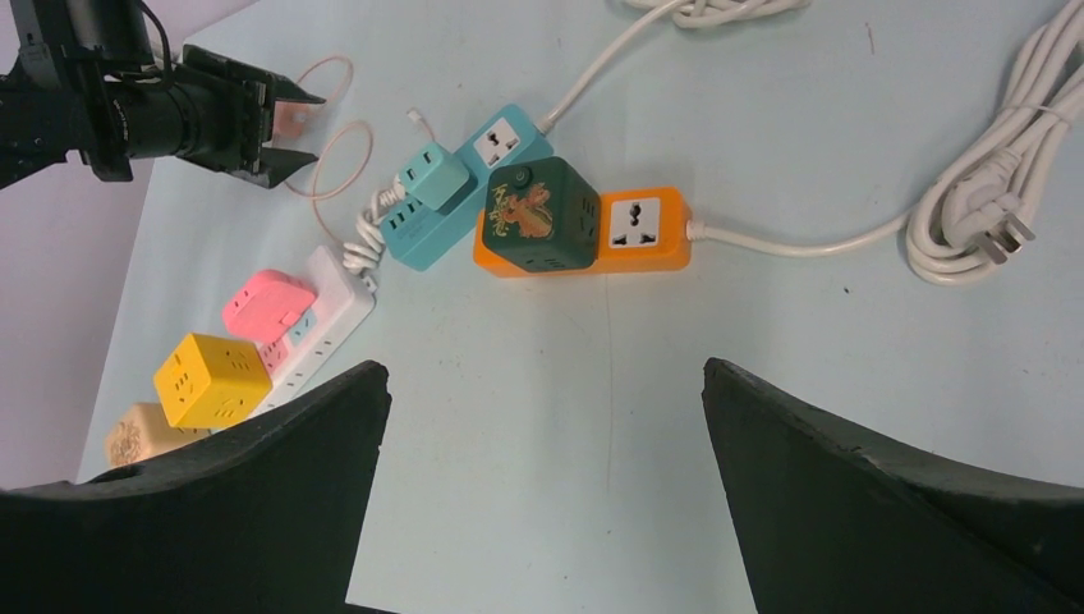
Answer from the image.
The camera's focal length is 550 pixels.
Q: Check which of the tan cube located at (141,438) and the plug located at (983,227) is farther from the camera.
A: Probably the tan cube.
